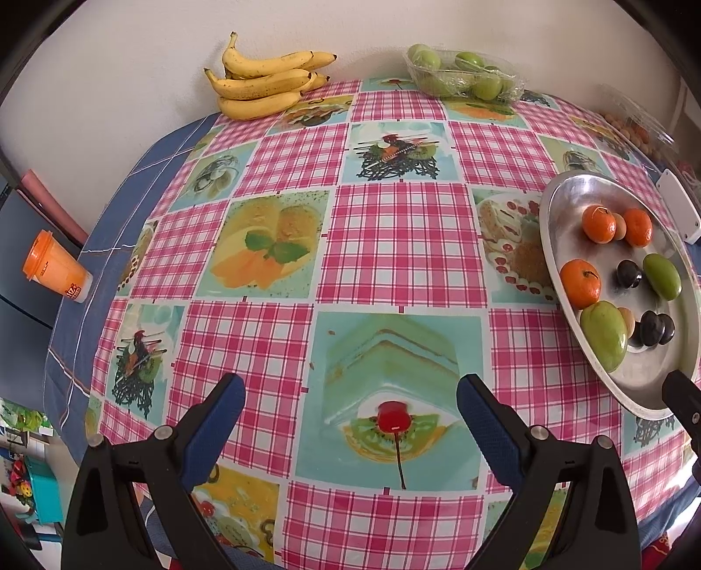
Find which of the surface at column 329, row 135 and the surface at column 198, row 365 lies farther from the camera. the surface at column 329, row 135
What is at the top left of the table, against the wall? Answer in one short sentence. It is a bunch of yellow bananas.
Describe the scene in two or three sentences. A table covered with a pink and white checked cloth printed with food pictures stands against a pale wall. Bananas and a clear plastic container of green fruit sit at the back, an orange cup is on the left, and a metal dish of assorted fruit is on the right. Two dark gripper fingers reach in from the bottom of the view.
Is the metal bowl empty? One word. No
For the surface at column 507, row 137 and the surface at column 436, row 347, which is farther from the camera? the surface at column 507, row 137
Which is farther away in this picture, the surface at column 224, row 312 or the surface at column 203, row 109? the surface at column 203, row 109
